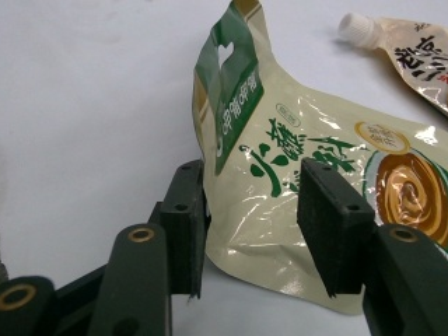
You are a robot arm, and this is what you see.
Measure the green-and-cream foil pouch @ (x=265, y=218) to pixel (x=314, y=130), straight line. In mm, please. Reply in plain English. Measured in 3D, the distance from the green-and-cream foil pouch @ (x=265, y=218) to pixel (x=314, y=130) is 62 mm.
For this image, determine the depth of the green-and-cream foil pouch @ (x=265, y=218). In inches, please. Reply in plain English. The distance between the lens and the green-and-cream foil pouch @ (x=265, y=218) is 5.1 in.
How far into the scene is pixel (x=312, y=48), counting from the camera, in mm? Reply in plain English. Pixel (x=312, y=48) sits 217 mm from the camera.
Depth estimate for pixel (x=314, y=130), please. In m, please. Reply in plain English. Relative to the camera, pixel (x=314, y=130) sits at a depth of 0.163 m.
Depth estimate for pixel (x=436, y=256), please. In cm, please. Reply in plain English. From where the picture was taken, pixel (x=436, y=256) is about 5.9 cm away.
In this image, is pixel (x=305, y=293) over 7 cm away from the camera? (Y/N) Y.
